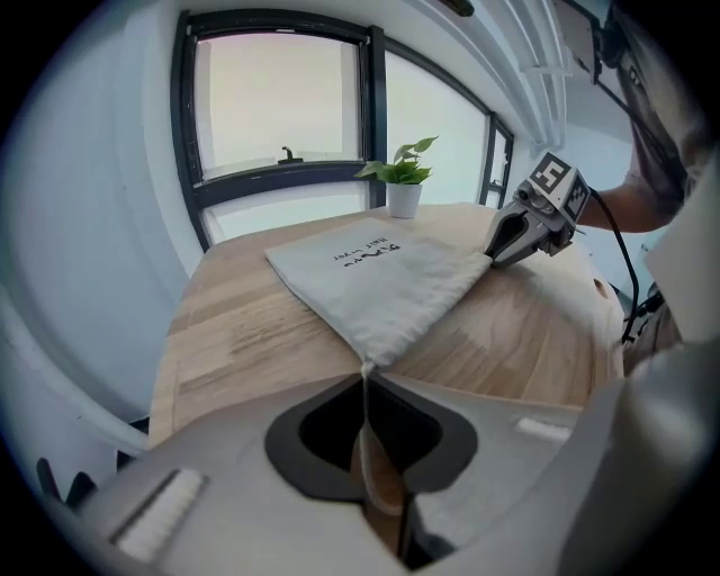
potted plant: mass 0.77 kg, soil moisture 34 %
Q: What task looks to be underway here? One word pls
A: Closing
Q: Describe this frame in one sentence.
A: A pale drawstring bag lies on a wooden table, with one gripper holding its cord in the foreground and another at its far corner, near a potted plant and windows.
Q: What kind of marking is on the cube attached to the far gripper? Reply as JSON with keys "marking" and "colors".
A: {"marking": "square fiducial marker", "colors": ["black", "white"]}
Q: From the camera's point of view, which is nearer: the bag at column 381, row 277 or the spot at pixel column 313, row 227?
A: the bag at column 381, row 277
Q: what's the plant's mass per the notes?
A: The potted plant's mass is listed as 0.77 kg.
